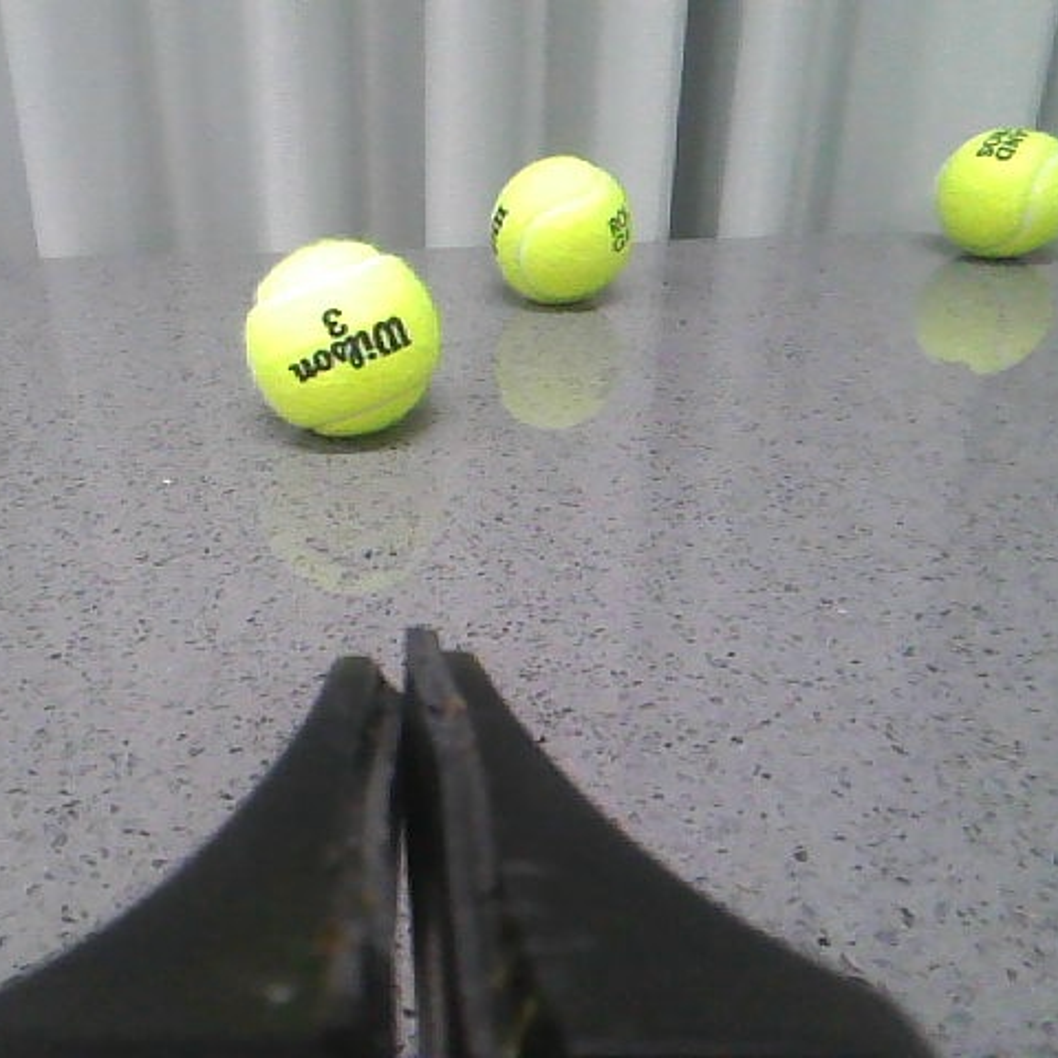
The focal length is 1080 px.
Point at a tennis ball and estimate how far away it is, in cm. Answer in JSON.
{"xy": [342, 336], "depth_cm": 34.8}
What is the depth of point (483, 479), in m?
0.35
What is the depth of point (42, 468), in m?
0.37
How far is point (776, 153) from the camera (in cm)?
63.0
